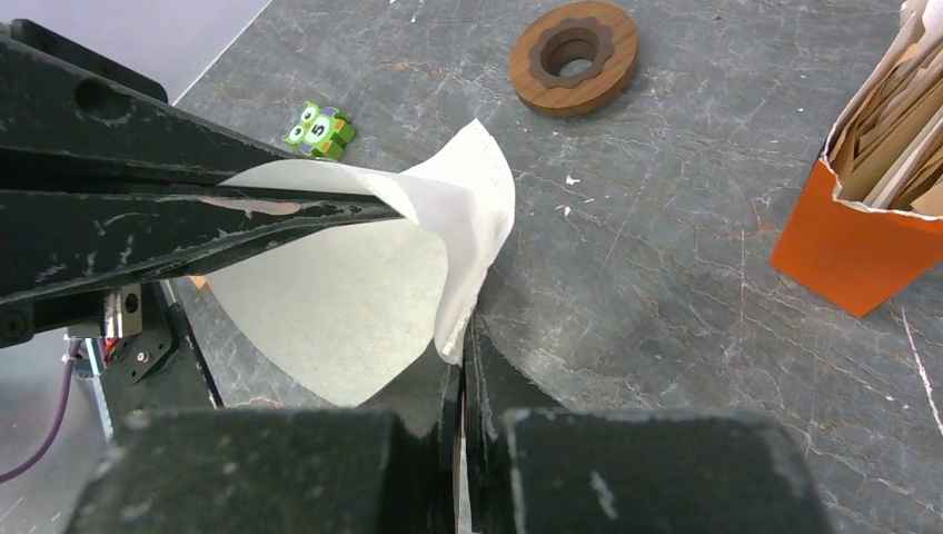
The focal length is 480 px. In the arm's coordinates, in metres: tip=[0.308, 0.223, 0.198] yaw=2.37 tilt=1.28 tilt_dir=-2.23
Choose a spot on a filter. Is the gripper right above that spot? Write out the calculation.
Filter: at (334, 323)
Where the gripper would land: (464, 322)
Offset right in the picture ≈ -0.043 m
Offset up in the picture ≈ 0.001 m
Picture right, in the arm's axes = (cos(yaw), sin(yaw)) = (cos(2.37), sin(2.37)) = (-0.717, 0.697)
Picture up, in the arm's axes = (-sin(yaw), cos(yaw)) = (-0.697, -0.717)
Move = offset right · picture right + offset up · picture up = -0.043 · (-0.717, 0.697) + 0.001 · (-0.697, -0.717) = (0.030, -0.031) m
Target = tip + move = (0.308, 0.223) + (0.030, -0.031) = (0.338, 0.192) m
Distance to move = √(0.030² + (-0.031)²) = 0.043 m
Lined up (within 0.02 m)? 0.043 ≥ 0.02, so no
